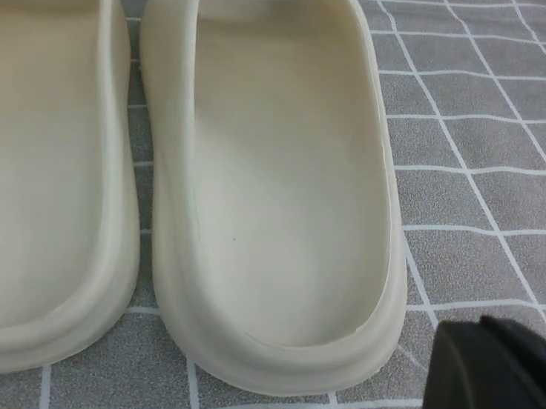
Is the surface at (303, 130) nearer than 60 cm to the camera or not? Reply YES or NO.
YES

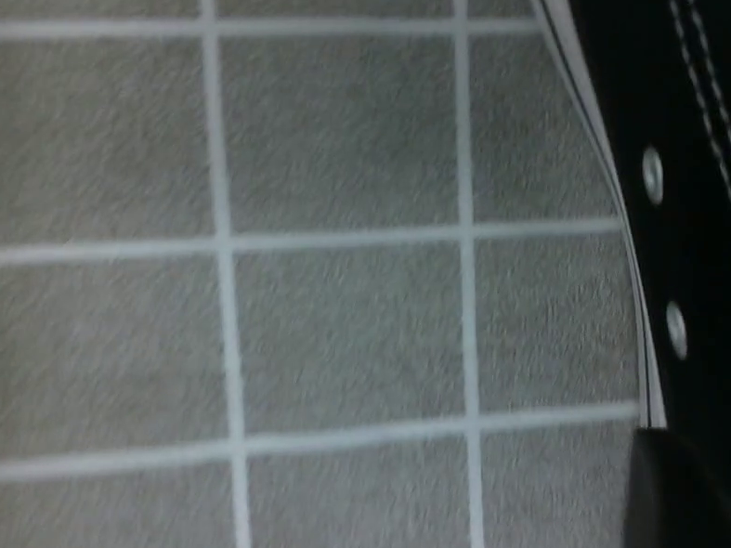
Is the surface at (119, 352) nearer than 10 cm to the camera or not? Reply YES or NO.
NO

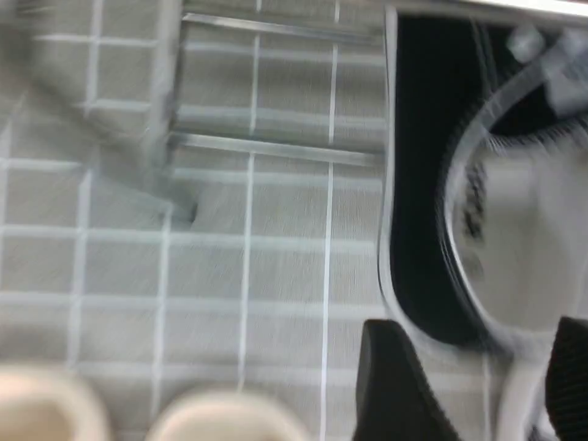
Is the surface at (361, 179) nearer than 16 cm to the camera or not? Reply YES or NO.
NO

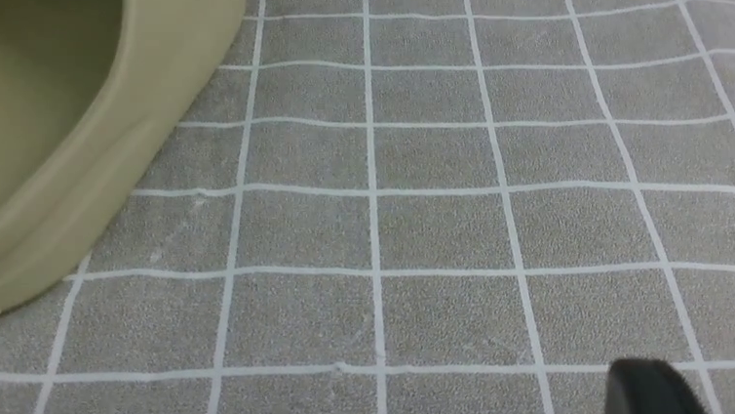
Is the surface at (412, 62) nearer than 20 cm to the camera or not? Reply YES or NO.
NO

